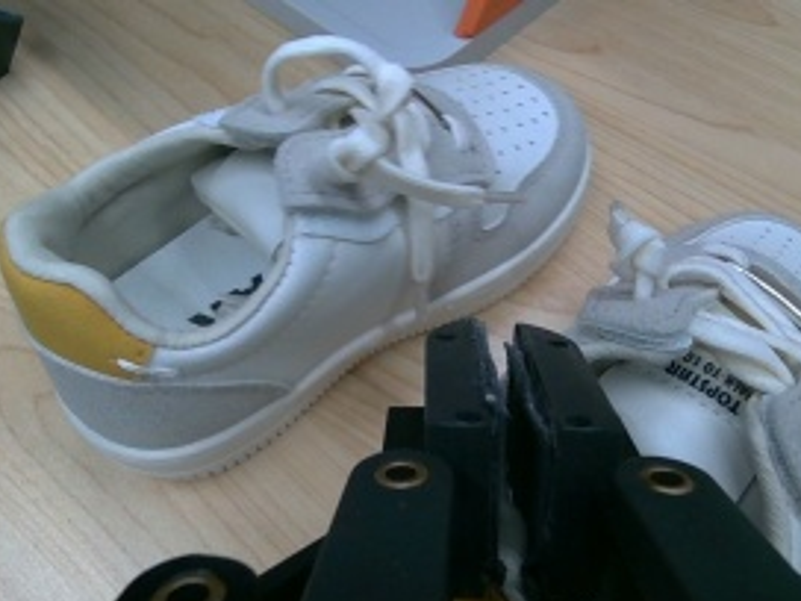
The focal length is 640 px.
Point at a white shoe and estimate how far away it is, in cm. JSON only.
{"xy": [316, 222], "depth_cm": 13.1}
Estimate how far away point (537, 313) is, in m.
0.193
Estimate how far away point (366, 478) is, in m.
0.072
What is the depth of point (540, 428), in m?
0.085
